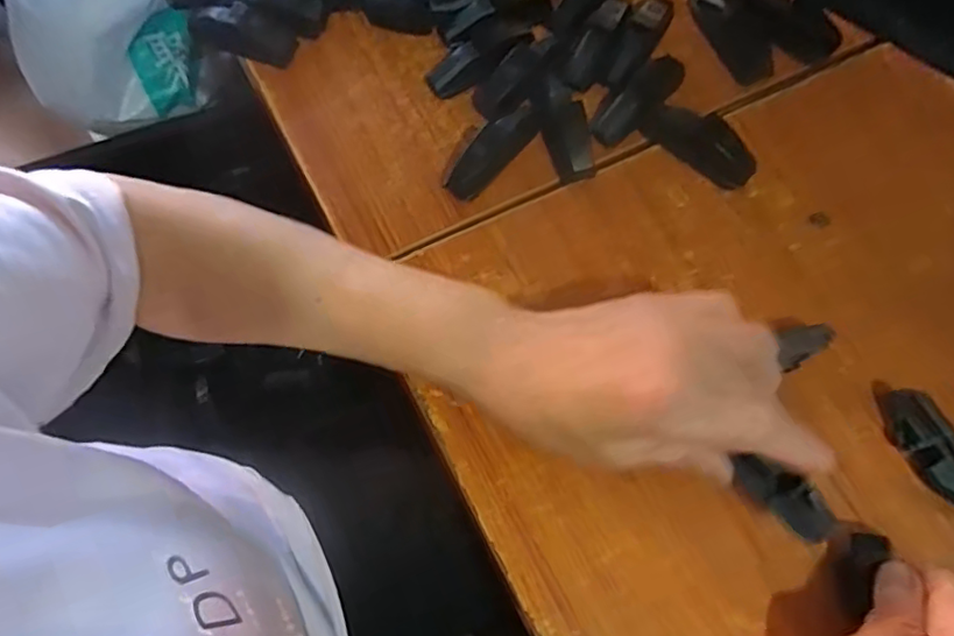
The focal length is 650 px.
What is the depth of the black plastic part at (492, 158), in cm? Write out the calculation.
Endpoints: (531, 106), (448, 191)
True size ≈ 7.1 cm
Apparent size = √((531 - 448)² + (191 - 106)²) = 119 px
Distance = focal length · true size / apparent size = 650 · 7.1 / 119 = 38.8 cm
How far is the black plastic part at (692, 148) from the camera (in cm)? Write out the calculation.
Endpoints: (654, 107), (753, 175)
True size ≈ 7.3 cm
Apparent size = √((753 - 654)² + (175 - 107)²) = 120 px
Distance = focal length · true size / apparent size = 650 · 7.3 / 120 = 39.5 cm
